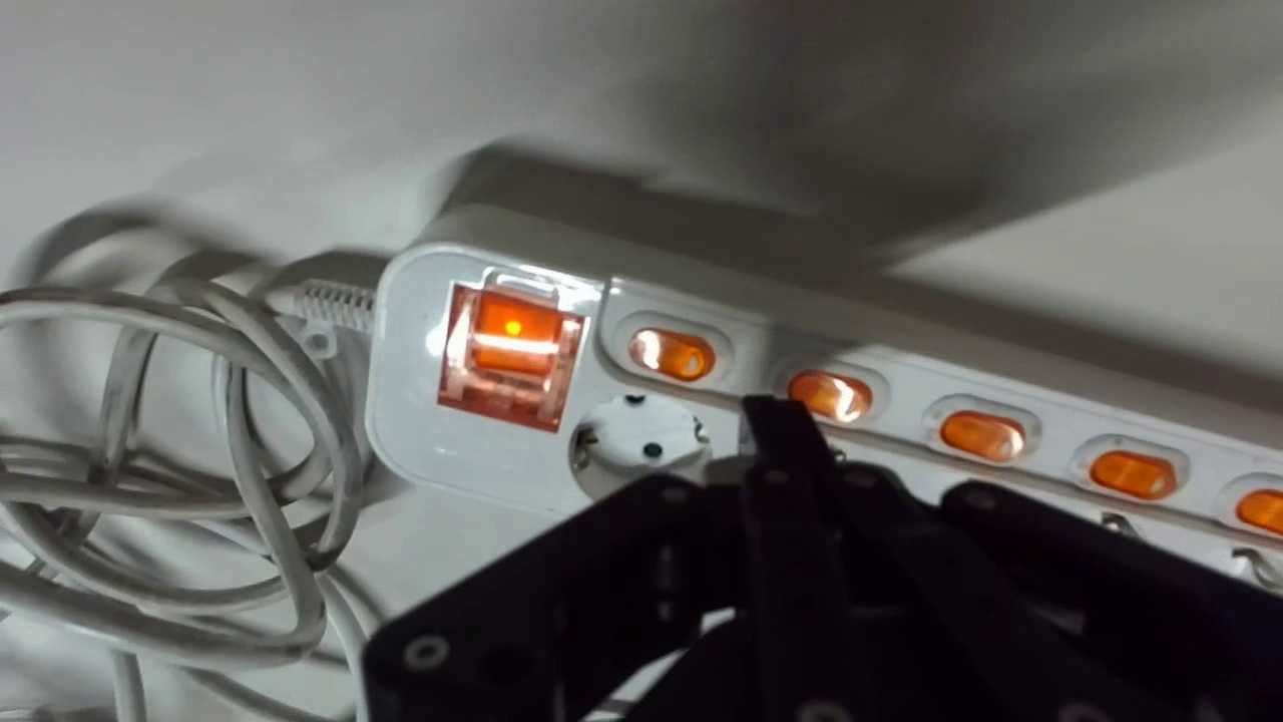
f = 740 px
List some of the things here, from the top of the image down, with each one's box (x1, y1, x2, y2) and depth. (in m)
white power strip: [366, 211, 1283, 586]; 0.189 m
white coiled power cable: [0, 278, 377, 722]; 0.257 m

